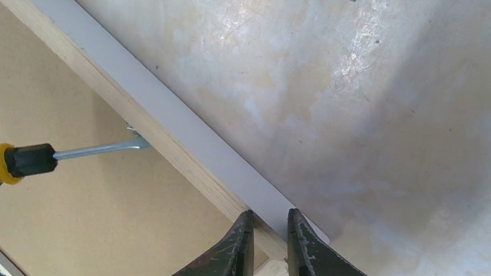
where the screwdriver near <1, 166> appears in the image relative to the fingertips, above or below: above
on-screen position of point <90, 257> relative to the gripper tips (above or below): below
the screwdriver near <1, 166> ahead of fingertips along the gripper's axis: 1.6 centimeters
